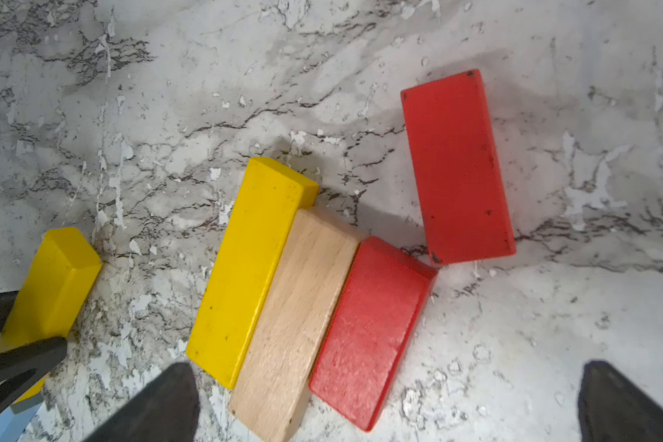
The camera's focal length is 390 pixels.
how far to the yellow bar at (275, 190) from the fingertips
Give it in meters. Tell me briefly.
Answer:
About 0.091 meters from the yellow bar at (275, 190).
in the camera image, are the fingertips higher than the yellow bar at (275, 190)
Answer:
No.
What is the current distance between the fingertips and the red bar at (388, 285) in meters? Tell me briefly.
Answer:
Something like 0.053 meters.
